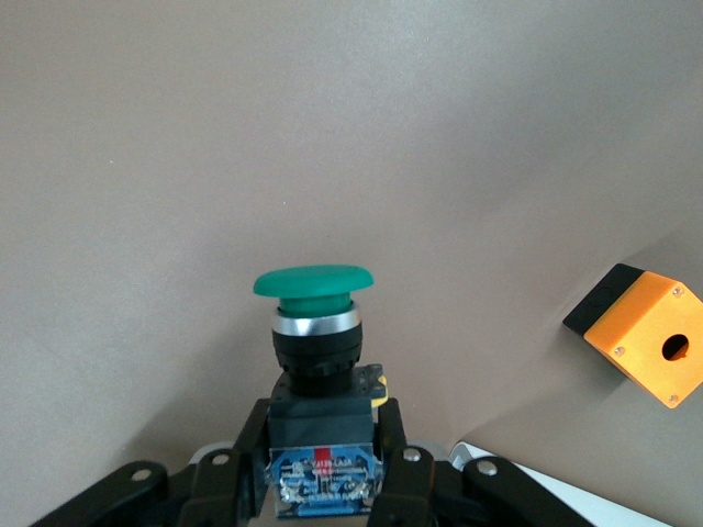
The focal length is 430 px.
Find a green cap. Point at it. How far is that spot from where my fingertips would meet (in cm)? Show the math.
Where the fingertips would meet: pixel (326, 419), depth ~ 16.4 cm
Green cap: pixel (313, 291), depth ~ 13.5 cm
Ahead = object depth - fingertip depth = 13.5 - 16.4 = -2.9 cm
Right of the fingertips ~ -0.2 cm
Down from the fingertips ~ -5.1 cm
Distance = sqrt(ahead**2 + right**2 + down**2) = sqrt((-2.9)**2 + (-0.2)**2 + (-5.1)**2) = 5.9 cm
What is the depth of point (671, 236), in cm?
36.4
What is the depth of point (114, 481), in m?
0.105
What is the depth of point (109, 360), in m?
0.352
